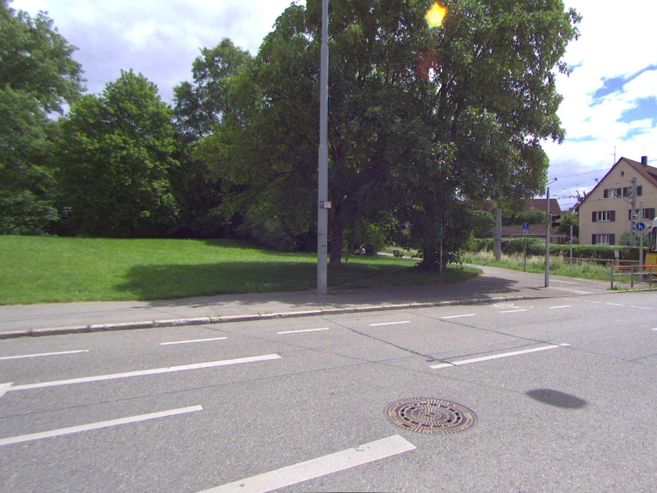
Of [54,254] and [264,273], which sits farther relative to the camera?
[54,254]

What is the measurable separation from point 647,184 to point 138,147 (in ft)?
181

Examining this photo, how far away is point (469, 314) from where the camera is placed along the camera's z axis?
29.7 feet

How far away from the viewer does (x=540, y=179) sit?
18.1m

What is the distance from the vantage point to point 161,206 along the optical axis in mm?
36351

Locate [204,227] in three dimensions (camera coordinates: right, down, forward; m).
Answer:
(-13.73, -2.05, 45.74)

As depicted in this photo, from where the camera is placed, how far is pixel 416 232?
15.3 m

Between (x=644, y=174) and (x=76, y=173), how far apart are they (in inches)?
2366

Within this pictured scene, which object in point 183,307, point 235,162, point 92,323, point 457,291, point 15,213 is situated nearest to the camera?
point 92,323

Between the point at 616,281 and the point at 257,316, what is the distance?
693 inches

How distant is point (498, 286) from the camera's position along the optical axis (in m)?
14.3

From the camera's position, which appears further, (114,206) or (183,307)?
(114,206)

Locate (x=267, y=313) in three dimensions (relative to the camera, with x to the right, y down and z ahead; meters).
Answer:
(-1.35, 1.43, 9.02)

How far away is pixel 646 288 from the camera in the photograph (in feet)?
51.4

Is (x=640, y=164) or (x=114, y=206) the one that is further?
(x=640, y=164)

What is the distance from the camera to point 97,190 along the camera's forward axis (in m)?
33.6

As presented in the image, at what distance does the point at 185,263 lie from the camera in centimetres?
1816

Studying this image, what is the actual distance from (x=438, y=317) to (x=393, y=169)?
191 inches

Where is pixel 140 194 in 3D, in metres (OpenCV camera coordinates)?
(-15.42, -4.13, 34.24)

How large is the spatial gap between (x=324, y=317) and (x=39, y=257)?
15.3 meters

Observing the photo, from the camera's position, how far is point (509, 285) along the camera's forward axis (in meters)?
14.9

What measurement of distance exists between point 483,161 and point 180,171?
105 ft

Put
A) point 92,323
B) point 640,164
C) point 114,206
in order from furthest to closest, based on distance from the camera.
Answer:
point 640,164
point 114,206
point 92,323
